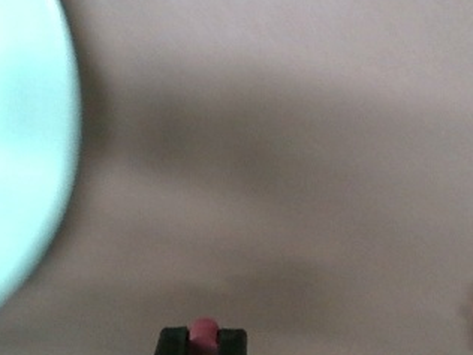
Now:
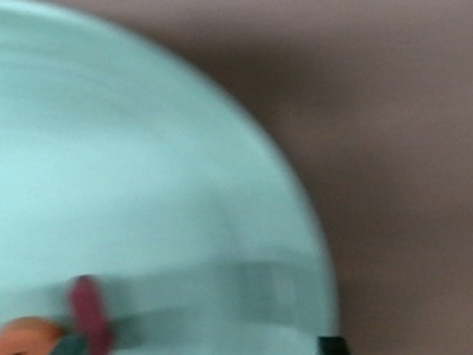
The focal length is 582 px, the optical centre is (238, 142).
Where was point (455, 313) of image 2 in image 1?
[188, 263]
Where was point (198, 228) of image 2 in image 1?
out of view
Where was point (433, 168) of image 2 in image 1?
[213, 126]
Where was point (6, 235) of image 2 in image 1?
out of view
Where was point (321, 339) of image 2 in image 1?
on the gripper
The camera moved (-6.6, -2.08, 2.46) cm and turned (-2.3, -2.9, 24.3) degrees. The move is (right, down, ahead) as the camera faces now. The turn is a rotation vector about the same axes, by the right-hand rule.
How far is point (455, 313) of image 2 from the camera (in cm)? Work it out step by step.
Match in image 1: (188, 263)
Lens distortion: small
Corrected for the turn = (188, 263) rotated by (2.3, 2.9, -24.3) degrees = (266, 243)
Disparity in x = 266 - 455 = -189 px
Pixels from centre = 266 - 238 = 28 px
Depth = (focal length · move right - pixels from centre · move ahead) / disparity = (582 · (-6.6) - 28 · 2.46) / (-189) = (-3841.2 - 68.88) / (-189) = -3910.08 / (-189) = 20.7 cm
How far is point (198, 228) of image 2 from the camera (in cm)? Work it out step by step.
Match in image 1: out of view, so can't triangulate
Depth by eye ≈ 18.0 cm
